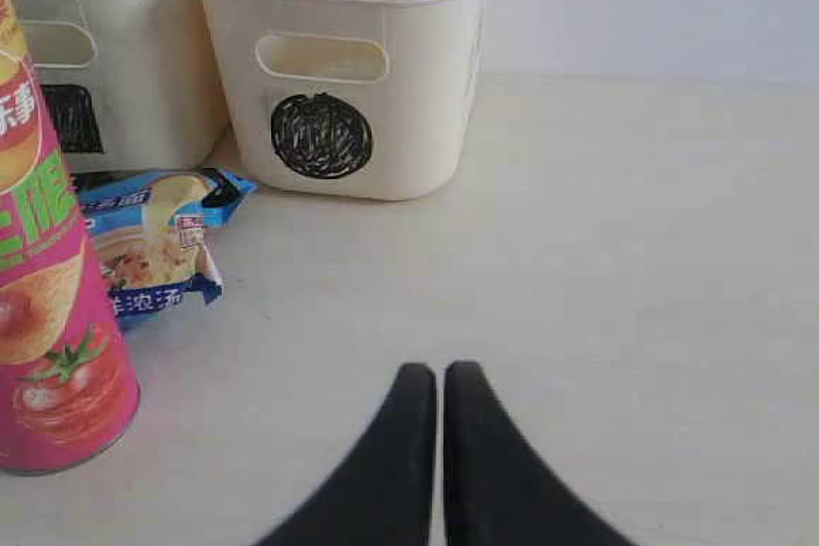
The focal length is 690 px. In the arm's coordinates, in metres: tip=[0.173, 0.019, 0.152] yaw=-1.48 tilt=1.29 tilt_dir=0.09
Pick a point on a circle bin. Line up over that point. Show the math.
Circle bin: at (346, 20)
Going straight down, the gripper lands: below the image
Gap right in the image ~ -0.055 m
Gap up in the image ~ 0.304 m
Image right, in the arm's axes = (cos(yaw), sin(yaw)) = (cos(-1.48), sin(-1.48)) = (0.091, -0.996)
Image up, in the arm's axes = (-sin(yaw), cos(yaw)) = (0.996, 0.091)
Move = gap right * image right + gap up * image up = -0.055 * (0.091, -0.996) + 0.304 * (0.996, 0.091) = (0.298, 0.082) m
Goal = tip + move = (0.173, 0.019) + (0.298, 0.082) = (0.471, 0.101) m
Length of the move = sqrt(0.298**2 + 0.082**2) = 0.309 m
Lined up before moving (within 0.02 m)? 0.309 >= 0.02, so no
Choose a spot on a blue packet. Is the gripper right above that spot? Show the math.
Blue packet: at (148, 219)
Going straight down, the gripper lands: below the image
Gap right in the image ~ -0.148 m
Gap up in the image ~ 0.211 m
Image right, in the arm's axes = (cos(yaw), sin(yaw)) = (cos(-1.48), sin(-1.48)) = (0.091, -0.996)
Image up, in the arm's axes = (-sin(yaw), cos(yaw)) = (0.996, 0.091)
Move = gap right * image right + gap up * image up = -0.148 * (0.091, -0.996) + 0.211 * (0.996, 0.091) = (0.197, 0.167) m
Goal = tip + move = (0.173, 0.019) + (0.197, 0.167) = (0.370, 0.186) m
Length of the move = sqrt(0.197**2 + 0.167**2) = 0.258 m
Lined up (within 0.02 m)? 0.258 >= 0.02, so no
